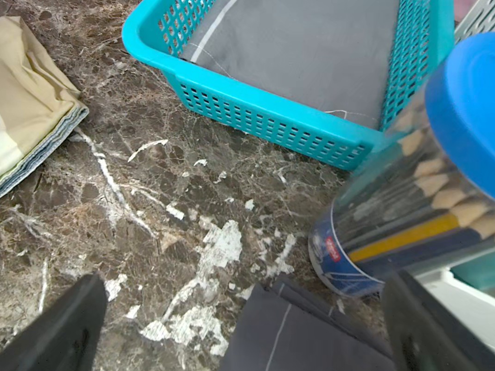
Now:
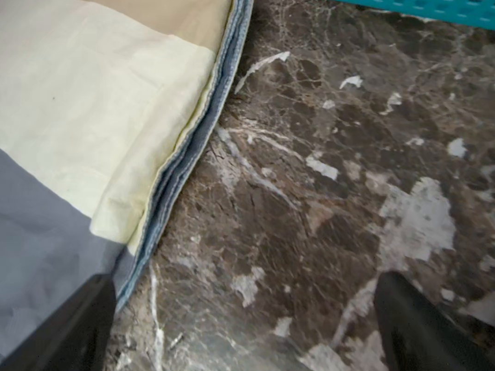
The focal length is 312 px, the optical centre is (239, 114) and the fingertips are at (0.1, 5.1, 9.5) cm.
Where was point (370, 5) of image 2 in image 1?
[217, 120]
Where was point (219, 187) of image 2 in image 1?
[106, 222]
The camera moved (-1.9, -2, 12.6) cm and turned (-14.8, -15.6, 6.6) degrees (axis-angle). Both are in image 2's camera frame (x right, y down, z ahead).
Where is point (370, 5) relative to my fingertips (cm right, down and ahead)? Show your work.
Match in image 1: (217, 120)
Lens distortion: small
With the camera's turn undone = (217, 120) rotated by (14.8, 15.6, -6.6) degrees = (300, 35)
Disparity in x = 300 − 370 = -70 px
Pixels from centre = 300 − 239 = 61 px
Depth = (focal length × move right − pixels from centre × move ahead) ÷ disparity = (312 × (-1.9) − 61 × 12.6) ÷ (-70) = (-592.8 − 768.6) ÷ (-70) = -1361.4 ÷ (-70) = 19.4 cm
Right of the camera ≈ 8.1 cm
Down from the camera ≈ -6.3 cm
Offset = (right, down, depth) − fingertips = (8.1, -6.3, 19.4) − (0.1, 5.1, 9.5) = (8.0, -11.4, 9.9) cm
Would the fingertips close on that exact spot? no
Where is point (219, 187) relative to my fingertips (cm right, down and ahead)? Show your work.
Match in image 1: (106, 222)
Lens distortion: small, but non-square pixels can throw off triangulation
Depth by eye ≈ 18.4 cm
Right of the camera ≈ -1.2 cm
Down from the camera ≈ 4.0 cm
Offset = (right, down, depth) − fingertips = (-1.2, 4.0, 18.4) − (0.1, 5.1, 9.5) = (-1.3, -1.1, 8.9) cm
Would the fingertips close on that exact spot? no
